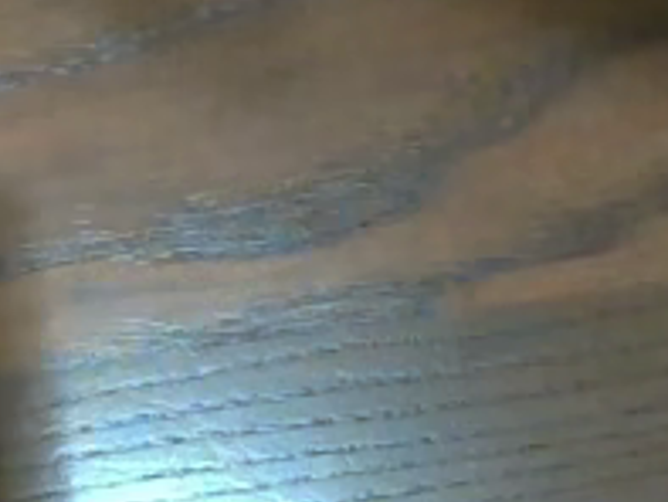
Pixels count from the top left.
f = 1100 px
Input: Let me know the depth of the point at 208,191.
Output: 174 mm
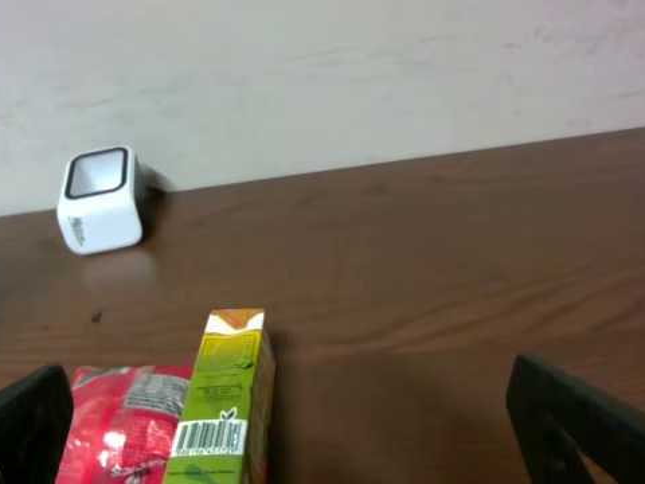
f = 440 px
Input: Let me know the depth of the point at 243,426.
Output: 215 mm
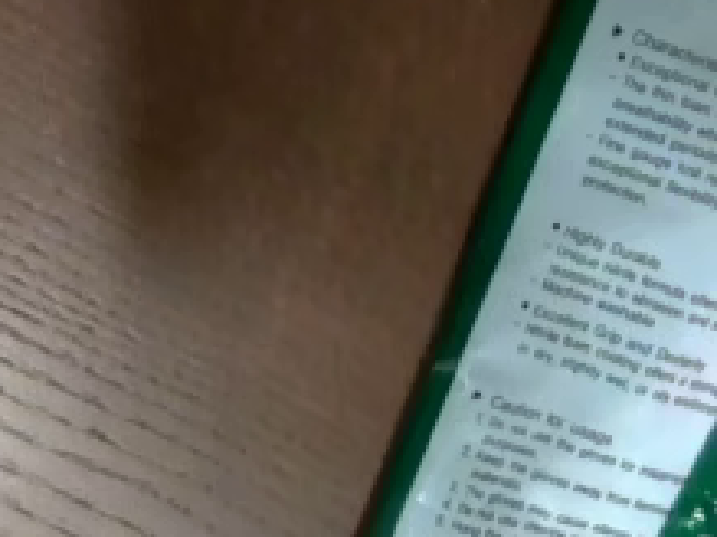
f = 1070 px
Input: Let me know the depth of the point at 692,368.
Output: 200 mm
